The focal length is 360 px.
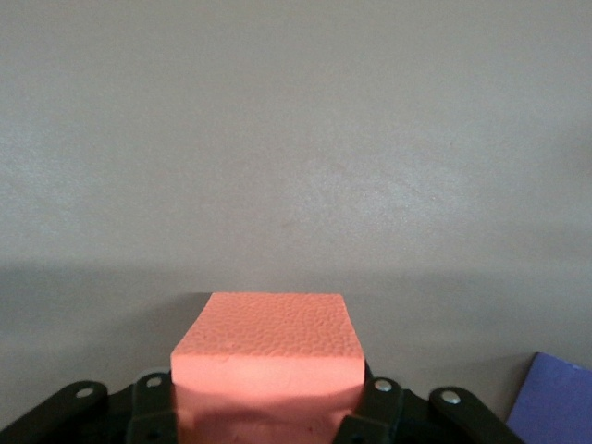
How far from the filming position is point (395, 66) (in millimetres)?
209

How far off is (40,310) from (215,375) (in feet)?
0.394

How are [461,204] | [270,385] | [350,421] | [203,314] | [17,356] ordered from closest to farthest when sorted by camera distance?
[350,421], [270,385], [203,314], [17,356], [461,204]

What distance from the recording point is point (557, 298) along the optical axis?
225 millimetres

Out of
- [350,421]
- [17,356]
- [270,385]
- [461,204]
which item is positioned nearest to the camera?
[350,421]

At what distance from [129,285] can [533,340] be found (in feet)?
0.783

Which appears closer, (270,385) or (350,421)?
(350,421)

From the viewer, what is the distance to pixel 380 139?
206mm

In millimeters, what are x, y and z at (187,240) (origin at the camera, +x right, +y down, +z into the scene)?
(-58, 7, 186)

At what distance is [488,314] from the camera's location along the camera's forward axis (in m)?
0.216

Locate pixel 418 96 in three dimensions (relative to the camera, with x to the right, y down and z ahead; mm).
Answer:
(71, -76, 211)

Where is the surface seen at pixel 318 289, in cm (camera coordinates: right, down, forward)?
(1.1, 3.5, 19.7)

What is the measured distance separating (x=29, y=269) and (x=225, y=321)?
113 mm

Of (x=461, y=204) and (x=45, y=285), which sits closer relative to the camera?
(x=45, y=285)

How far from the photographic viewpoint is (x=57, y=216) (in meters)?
0.175

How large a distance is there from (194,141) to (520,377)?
237 mm

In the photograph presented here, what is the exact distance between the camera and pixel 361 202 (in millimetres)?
203

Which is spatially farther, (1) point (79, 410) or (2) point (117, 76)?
(2) point (117, 76)

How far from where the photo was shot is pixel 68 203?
0.578 feet

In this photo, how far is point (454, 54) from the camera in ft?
0.708

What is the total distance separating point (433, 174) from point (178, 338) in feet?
0.555

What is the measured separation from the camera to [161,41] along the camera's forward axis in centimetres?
18.6

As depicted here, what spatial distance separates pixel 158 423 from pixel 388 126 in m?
0.182
